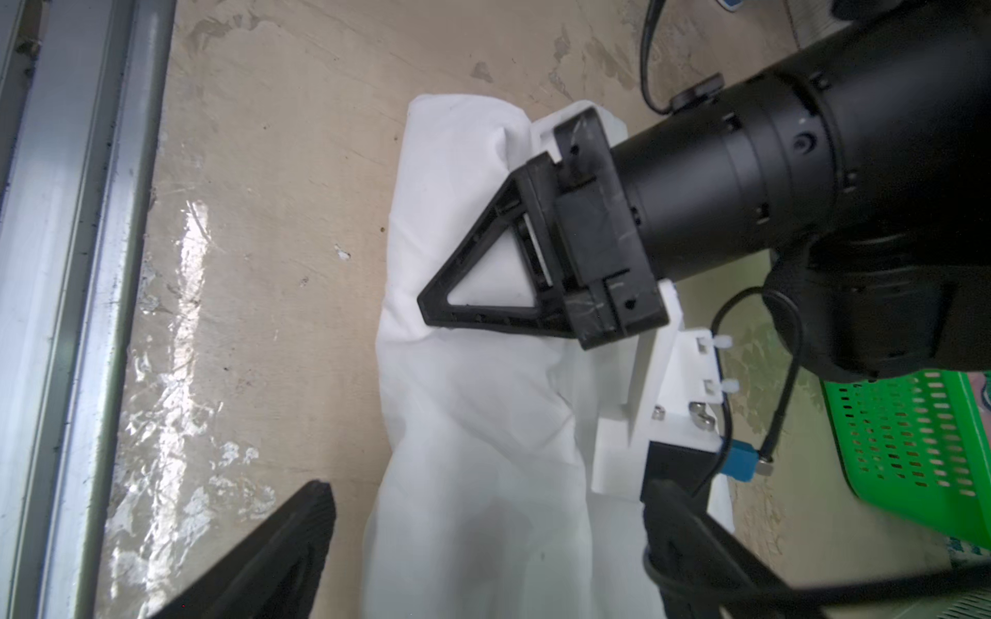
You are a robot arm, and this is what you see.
Taken left-right from the claw, the green basket at 893,454 is located 34cm right.
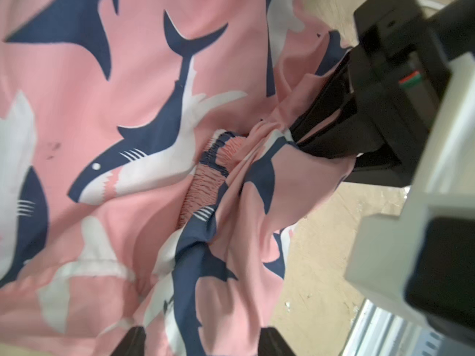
Taken left-right from the claw, the pink shark-print shorts at 92,184 is located 7cm left.
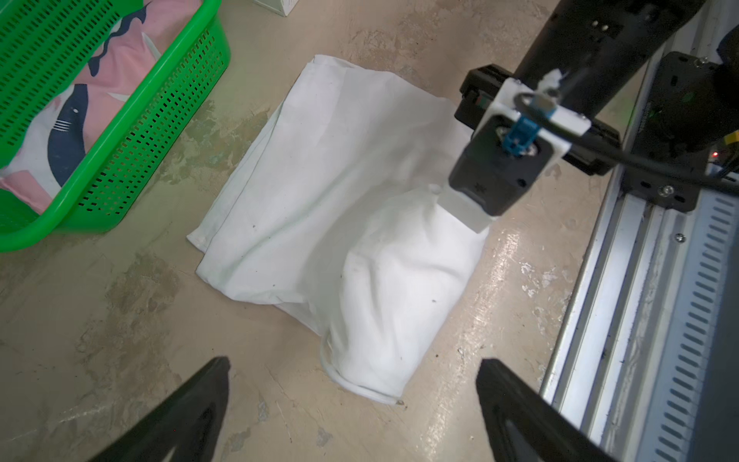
Taken left-right from the claw, the green basket at 163,93 is located 22cm left.
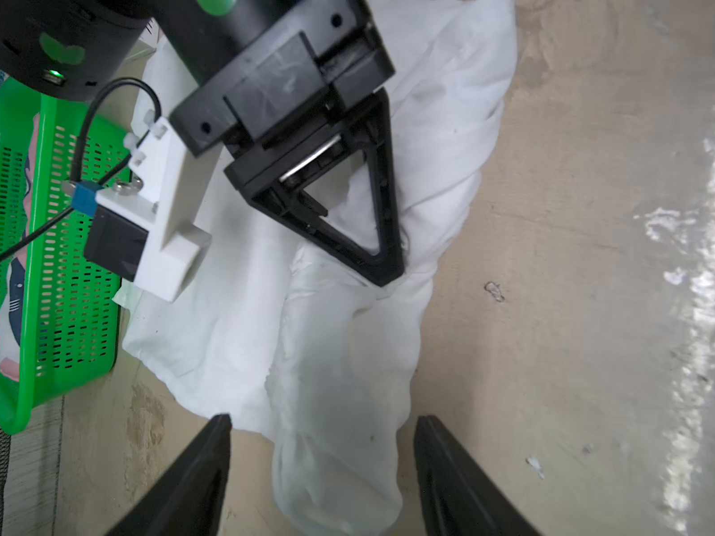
Taken left-right from the claw, the green basket at 68,350 is located 29cm left.
